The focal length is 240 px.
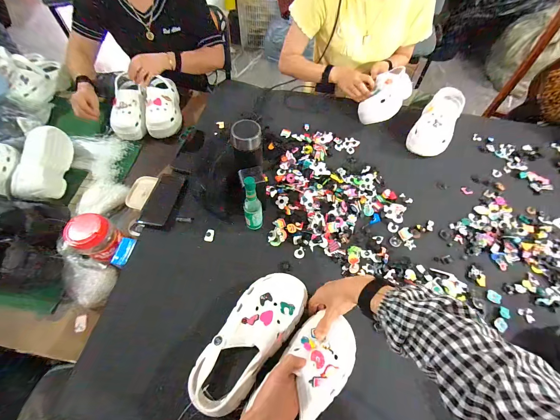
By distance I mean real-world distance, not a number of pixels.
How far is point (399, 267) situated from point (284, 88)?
0.715 m

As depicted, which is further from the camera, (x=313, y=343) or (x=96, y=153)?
(x=96, y=153)

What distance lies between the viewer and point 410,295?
308mm

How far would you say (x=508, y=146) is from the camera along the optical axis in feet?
2.522

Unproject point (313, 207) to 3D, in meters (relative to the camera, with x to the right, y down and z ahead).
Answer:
(0.087, -0.005, 0.631)

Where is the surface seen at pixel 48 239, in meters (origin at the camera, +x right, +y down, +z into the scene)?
(-0.711, 0.091, 0.748)

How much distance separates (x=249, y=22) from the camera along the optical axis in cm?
201.8

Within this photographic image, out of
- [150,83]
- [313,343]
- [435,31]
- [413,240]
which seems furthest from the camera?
[435,31]

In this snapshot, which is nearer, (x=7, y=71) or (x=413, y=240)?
(x=413, y=240)

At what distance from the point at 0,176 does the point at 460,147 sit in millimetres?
1349

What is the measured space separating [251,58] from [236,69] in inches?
7.03

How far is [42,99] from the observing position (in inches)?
36.64

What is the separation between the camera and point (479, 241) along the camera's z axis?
23.73 inches

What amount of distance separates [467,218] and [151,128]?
1.015 m

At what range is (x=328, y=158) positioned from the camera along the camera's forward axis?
73.3 centimetres

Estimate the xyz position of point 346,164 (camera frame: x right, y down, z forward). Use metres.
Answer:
(0.198, -0.136, 0.719)

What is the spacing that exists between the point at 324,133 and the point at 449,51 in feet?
6.188

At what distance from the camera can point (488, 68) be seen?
176.9 cm

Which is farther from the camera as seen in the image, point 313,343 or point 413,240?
point 413,240

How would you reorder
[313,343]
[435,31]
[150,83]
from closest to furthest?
[313,343]
[150,83]
[435,31]

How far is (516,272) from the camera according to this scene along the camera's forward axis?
573 millimetres

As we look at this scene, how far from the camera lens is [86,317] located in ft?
1.896

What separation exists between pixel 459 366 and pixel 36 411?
1050mm
